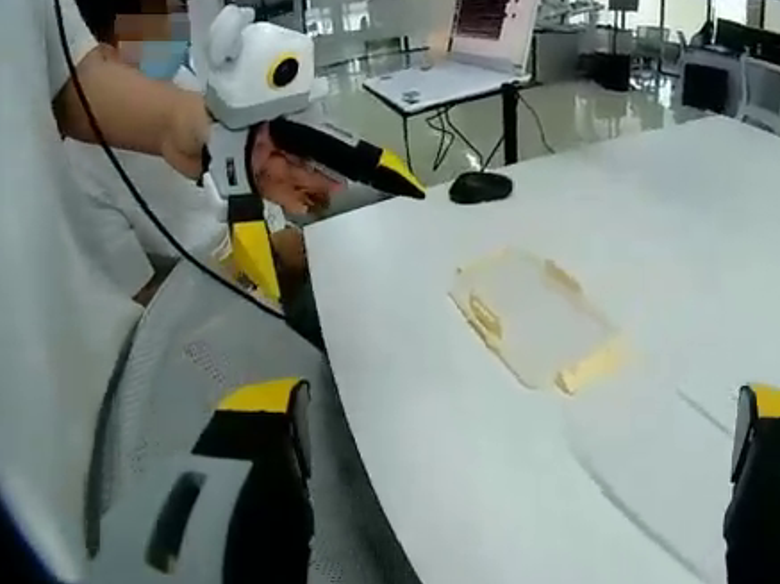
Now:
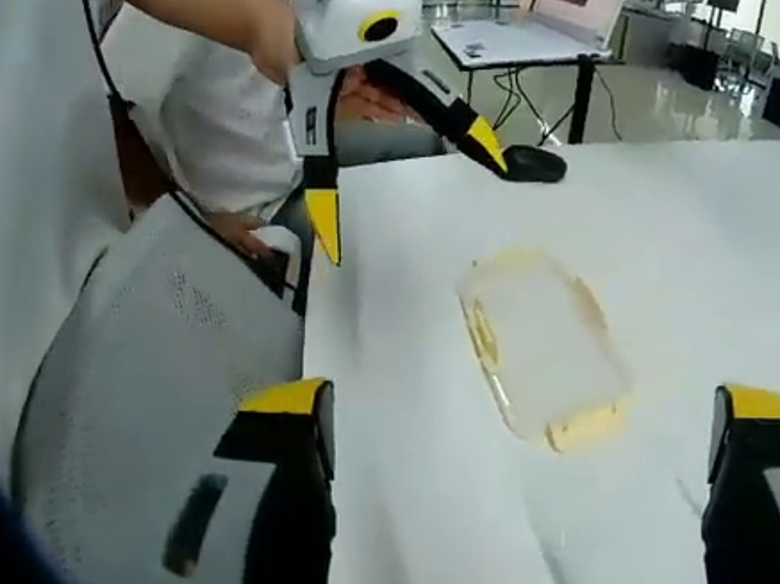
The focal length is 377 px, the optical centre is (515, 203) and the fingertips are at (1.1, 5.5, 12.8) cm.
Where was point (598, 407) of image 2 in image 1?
[595, 352]
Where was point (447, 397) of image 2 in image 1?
[466, 375]
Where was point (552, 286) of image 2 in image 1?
[531, 271]
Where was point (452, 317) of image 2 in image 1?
[451, 315]
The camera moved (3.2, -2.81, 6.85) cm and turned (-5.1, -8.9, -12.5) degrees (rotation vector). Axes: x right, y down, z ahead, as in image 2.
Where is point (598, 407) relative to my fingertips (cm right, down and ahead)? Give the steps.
In image 1: (595, 352)
Lens distortion: too large to triangulate
Depth by eye ~ 25.2 cm
Right of the camera ~ 6.3 cm
Down from the camera ~ 15.6 cm
Offset = (right, down, depth) - fingertips = (6.3, 15.6, 25.2) - (1.1, 5.5, 12.8) = (5.2, 10.1, 12.4) cm
Between the fingers? no
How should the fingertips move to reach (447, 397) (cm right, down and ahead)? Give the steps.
In image 1: (466, 375)
Lens distortion: too large to triangulate
Depth by eye ~ 25.4 cm
Right of the camera ~ -5.2 cm
Down from the camera ~ 14.6 cm
Offset = (right, down, depth) - fingertips = (-5.2, 14.6, 25.4) - (1.1, 5.5, 12.8) = (-6.3, 9.1, 12.6) cm
Between the fingers? no
